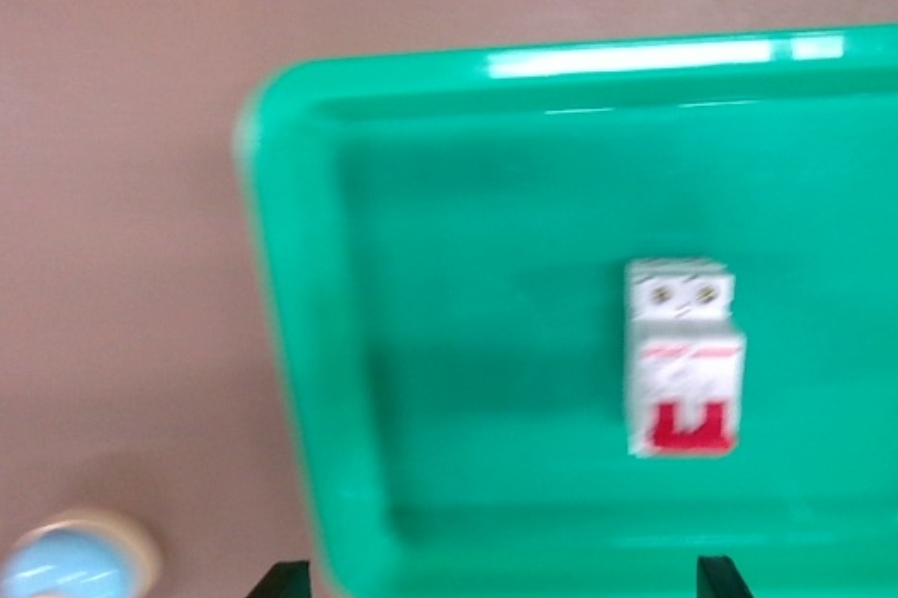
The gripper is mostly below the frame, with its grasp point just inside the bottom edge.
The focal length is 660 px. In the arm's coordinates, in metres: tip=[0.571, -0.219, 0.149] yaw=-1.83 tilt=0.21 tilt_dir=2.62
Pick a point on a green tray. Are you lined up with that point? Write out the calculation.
Green tray: at (454, 203)
Spot straight below the gripper: (539, 352)
Gap right in the image ≈ -0.037 m
Gap up in the image ≈ 0.070 m
Image right, in the arm's axes = (cos(yaw), sin(yaw)) = (cos(-1.83), sin(-1.83)) = (-0.256, -0.967)
Image up, in the arm's axes = (-sin(yaw), cos(yaw)) = (0.967, -0.256)
Move = gap right × image right + gap up × image up = -0.037 × (-0.256, -0.967) + 0.070 × (0.967, -0.256) = (0.077, 0.018) m
Goal = tip + move = (0.571, -0.219) + (0.077, 0.018) = (0.648, -0.201) m
Length of the move = √(0.077² + 0.018²) = 0.079 m
Lined up (within 0.02 m)? 0.079 ≥ 0.02, so no
